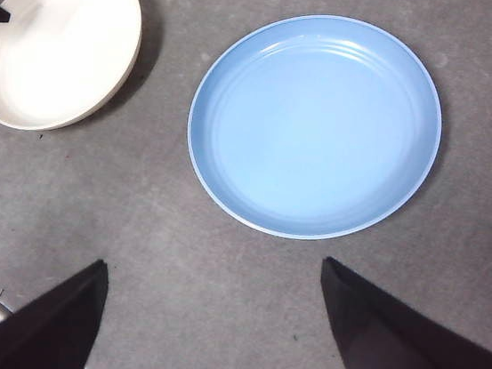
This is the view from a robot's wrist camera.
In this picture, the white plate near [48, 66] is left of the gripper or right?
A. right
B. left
B. left

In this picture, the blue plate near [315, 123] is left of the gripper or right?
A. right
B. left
A. right

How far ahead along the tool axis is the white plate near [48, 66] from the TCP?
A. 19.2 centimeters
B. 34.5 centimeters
B. 34.5 centimeters

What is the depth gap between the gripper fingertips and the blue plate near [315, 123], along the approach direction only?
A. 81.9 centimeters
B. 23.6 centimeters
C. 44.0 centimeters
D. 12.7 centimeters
B. 23.6 centimeters

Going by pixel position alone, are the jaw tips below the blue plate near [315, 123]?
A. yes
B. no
A. yes

